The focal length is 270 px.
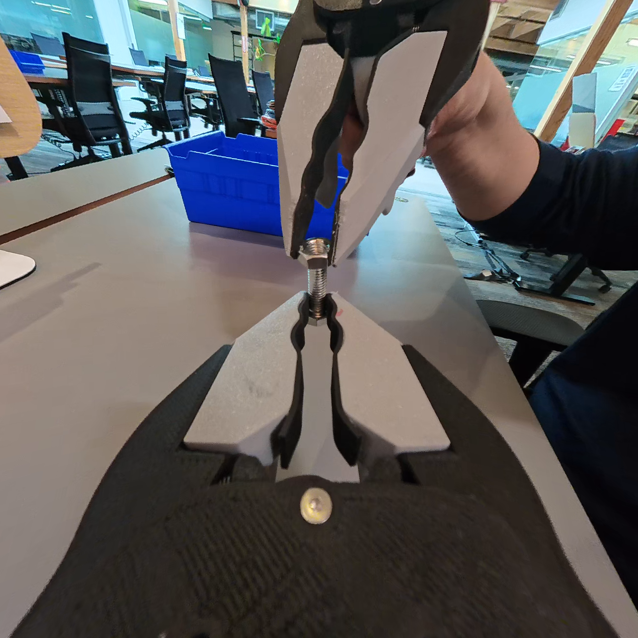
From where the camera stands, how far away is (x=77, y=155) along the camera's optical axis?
2.83m

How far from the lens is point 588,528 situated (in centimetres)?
16.8

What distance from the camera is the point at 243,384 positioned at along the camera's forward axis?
80 mm

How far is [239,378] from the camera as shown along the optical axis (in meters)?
0.08

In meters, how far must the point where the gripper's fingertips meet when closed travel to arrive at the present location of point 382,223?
0.45

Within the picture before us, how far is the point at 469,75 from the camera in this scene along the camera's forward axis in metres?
0.11

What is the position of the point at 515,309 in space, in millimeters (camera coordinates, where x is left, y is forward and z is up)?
(-355, 482, 16)

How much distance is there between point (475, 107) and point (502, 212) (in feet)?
0.44

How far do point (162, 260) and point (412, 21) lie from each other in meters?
0.33

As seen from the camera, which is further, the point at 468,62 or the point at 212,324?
the point at 212,324

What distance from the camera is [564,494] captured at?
0.18m

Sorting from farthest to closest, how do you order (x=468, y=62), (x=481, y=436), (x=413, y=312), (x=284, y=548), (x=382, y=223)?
1. (x=382, y=223)
2. (x=413, y=312)
3. (x=468, y=62)
4. (x=481, y=436)
5. (x=284, y=548)

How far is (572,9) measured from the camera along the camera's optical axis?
172.32 inches

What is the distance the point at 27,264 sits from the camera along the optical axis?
0.28 meters

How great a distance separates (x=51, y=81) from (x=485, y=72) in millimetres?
3034

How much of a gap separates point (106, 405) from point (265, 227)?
31.6 cm

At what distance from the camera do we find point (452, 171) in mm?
243

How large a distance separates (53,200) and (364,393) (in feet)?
1.91

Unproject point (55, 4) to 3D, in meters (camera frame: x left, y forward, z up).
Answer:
(4.021, 4.087, 4.803)

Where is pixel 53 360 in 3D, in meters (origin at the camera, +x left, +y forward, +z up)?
(0.206, 0.207, -0.032)

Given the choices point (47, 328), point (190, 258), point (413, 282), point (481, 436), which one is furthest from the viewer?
point (413, 282)

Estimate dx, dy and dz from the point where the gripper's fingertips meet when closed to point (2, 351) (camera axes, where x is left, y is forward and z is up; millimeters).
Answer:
(245, 54, -39)

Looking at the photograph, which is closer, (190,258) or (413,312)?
(413,312)

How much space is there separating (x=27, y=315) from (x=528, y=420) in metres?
0.44

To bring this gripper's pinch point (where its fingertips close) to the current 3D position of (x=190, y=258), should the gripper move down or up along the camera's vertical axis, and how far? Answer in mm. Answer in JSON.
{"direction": "up", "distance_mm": 64}

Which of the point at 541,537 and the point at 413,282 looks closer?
the point at 541,537

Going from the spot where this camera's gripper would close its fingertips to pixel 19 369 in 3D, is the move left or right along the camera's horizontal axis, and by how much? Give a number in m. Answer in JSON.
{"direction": "left", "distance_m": 0.221}
